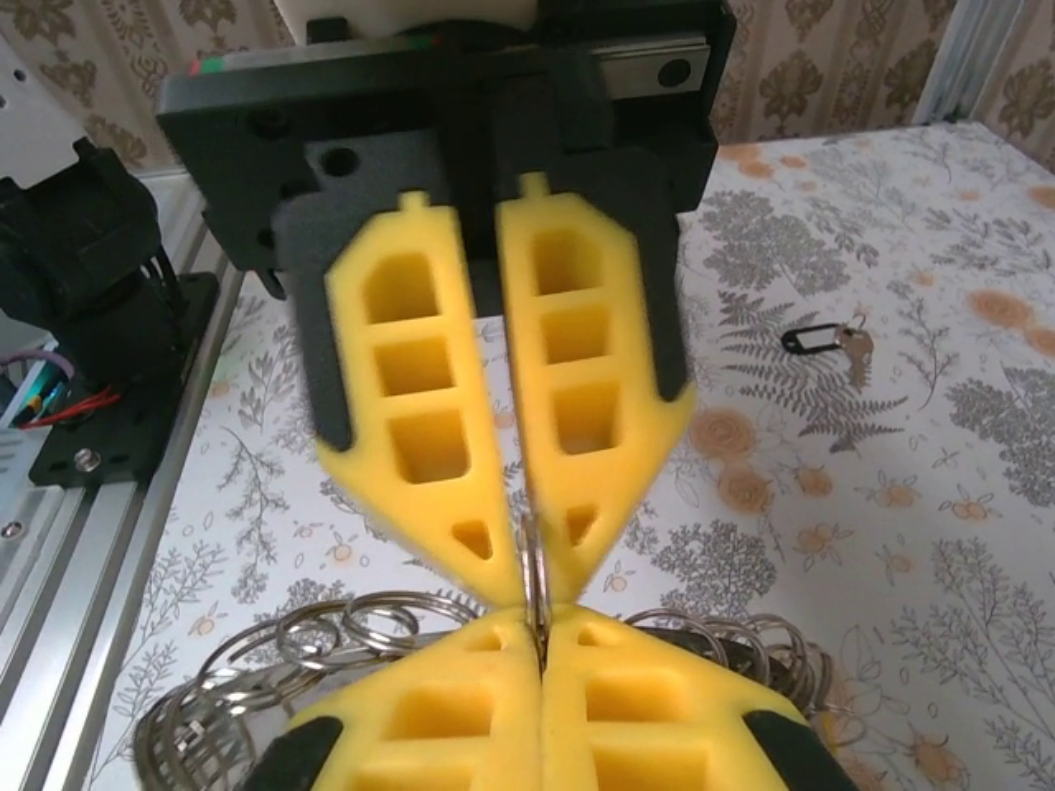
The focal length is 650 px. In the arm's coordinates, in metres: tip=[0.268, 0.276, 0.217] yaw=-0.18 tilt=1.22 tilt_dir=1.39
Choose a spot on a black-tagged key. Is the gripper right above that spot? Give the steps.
Black-tagged key: pixel (828, 341)
Going straight down, the gripper lands: below the image
Gap right in the image ≈ 0.196 m
Gap up in the image ≈ 0.283 m
Image right, in the arm's axes = (cos(yaw), sin(yaw)) = (cos(-0.18), sin(-0.18)) = (0.984, -0.179)
Image up, in the arm's axes = (-sin(yaw), cos(yaw)) = (0.179, 0.984)
Move = gap right * image right + gap up * image up = 0.196 * (0.984, -0.179) + 0.283 * (0.179, 0.984) = (0.244, 0.243) m
New position = tip + move = (0.268, 0.276) + (0.244, 0.243) = (0.512, 0.519) m
Distance to move = sqrt(0.244^2 + 0.243^2) = 0.344 m
Lined up (within 0.02 m)? 0.344 >= 0.02, so no
